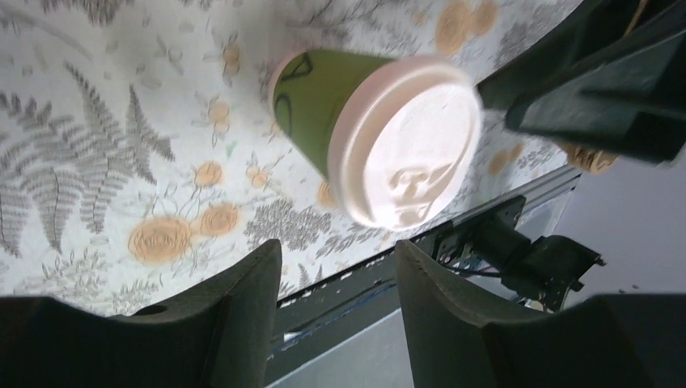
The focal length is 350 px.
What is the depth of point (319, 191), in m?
0.306
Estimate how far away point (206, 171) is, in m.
0.237
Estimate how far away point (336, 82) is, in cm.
17.3
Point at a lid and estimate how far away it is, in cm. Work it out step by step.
Position in the image: (406, 135)
Endpoints: (369, 226), (438, 58)
Apparent size = sqrt((438 - 369)**2 + (226 - 58)**2) = 182 px
Actual size ~ 8.2 cm
Depth = focal length * actual size / apparent size = 350 * 8.2 / 182 = 15.8 cm
